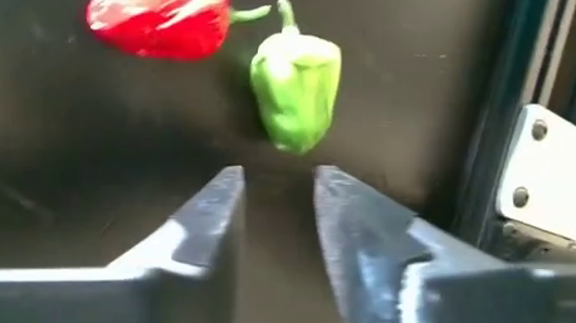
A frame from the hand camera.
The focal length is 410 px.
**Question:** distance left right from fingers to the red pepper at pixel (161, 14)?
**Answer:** left 3.3 centimeters

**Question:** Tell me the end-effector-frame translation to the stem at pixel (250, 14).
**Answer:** left 1.0 centimeters; up 3.9 centimeters; forward 4.5 centimeters

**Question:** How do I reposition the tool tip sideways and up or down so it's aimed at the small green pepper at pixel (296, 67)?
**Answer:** right 0.3 centimeters; up 2.8 centimeters

